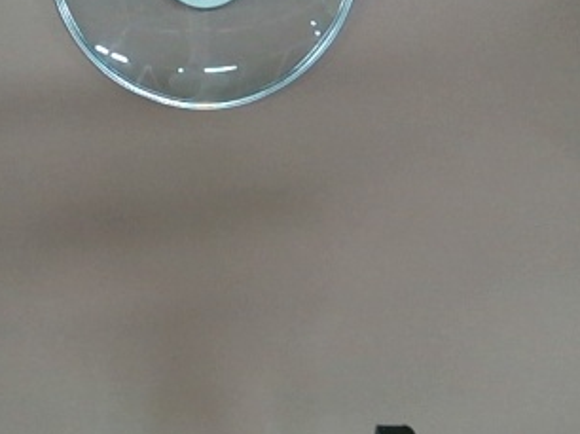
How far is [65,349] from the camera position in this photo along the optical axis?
66.1cm

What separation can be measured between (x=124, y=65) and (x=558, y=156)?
381 millimetres

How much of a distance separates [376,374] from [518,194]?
8.43 inches

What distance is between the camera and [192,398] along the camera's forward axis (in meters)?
0.704

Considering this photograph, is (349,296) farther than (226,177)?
Yes

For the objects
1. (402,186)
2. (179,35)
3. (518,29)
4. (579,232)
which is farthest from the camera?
(579,232)

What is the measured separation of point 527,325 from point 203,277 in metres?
0.312

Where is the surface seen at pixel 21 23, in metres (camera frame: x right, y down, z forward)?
(-0.208, -0.150, 0.542)

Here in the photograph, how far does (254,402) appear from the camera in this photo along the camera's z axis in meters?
0.716

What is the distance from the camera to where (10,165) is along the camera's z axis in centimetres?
58.5

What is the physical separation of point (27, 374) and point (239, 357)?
19.7 cm

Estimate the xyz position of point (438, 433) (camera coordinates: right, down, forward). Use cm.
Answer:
(14.5, 21.3, 76.6)

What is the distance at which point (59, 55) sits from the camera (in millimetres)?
558

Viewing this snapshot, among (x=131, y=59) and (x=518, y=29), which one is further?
(x=518, y=29)

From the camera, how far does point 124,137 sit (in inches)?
23.32

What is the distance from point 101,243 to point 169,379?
6.03 inches

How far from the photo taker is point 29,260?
0.621m

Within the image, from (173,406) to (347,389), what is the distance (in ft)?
0.549

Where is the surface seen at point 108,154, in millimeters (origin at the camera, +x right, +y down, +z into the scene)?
(-150, -52, 596)

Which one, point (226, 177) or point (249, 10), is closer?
point (249, 10)

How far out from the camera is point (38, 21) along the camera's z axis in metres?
0.544

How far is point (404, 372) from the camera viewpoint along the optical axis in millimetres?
730

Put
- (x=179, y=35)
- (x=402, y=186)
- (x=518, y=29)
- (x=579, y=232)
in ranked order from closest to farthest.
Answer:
(x=179, y=35) → (x=518, y=29) → (x=402, y=186) → (x=579, y=232)
